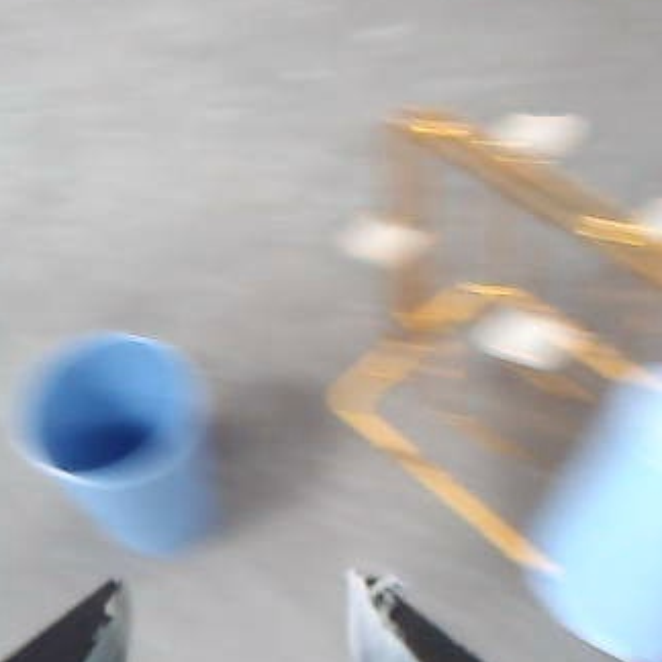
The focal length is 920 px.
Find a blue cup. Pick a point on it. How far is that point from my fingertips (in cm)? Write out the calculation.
Where the fingertips would meet: at (254, 601), depth ≈ 13.4 cm
Blue cup: at (109, 417), depth ≈ 49.1 cm
Forward = object depth − fingertip depth = 49.1 − 13.4 = 35.7 cm
Right of the fingertips ≈ -7.8 cm
Down from the fingertips ≈ -2.9 cm
Total distance = √(forward² + right² + down²) = √(35.7² + (-7.8)² + (-2.9)²) = 36.7 cm
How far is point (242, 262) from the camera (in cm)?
60.7
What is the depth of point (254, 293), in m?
0.592
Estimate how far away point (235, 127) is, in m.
0.681
